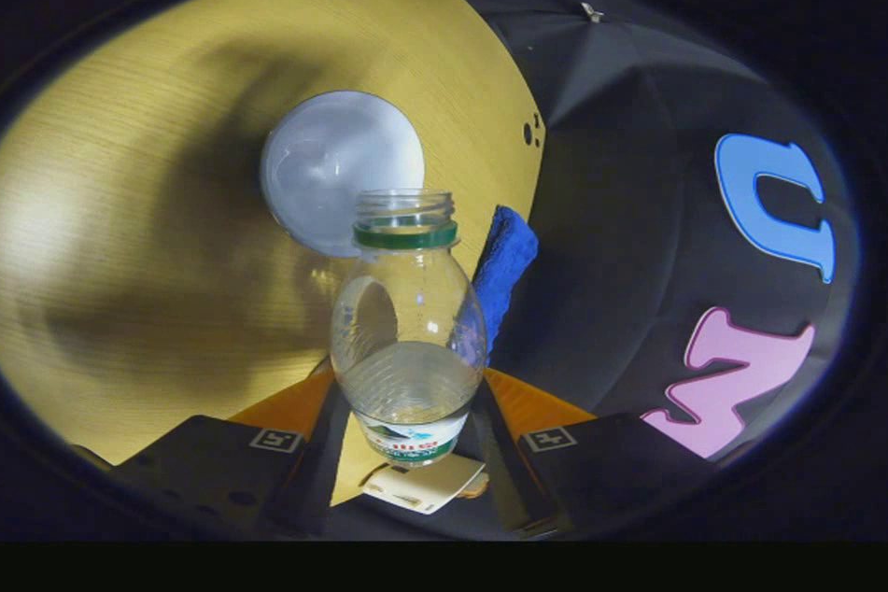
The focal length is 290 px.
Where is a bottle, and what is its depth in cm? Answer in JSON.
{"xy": [410, 331], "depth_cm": 9.7}
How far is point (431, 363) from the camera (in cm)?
10.0
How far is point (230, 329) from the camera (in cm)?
13.1
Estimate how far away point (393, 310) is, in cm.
9.6
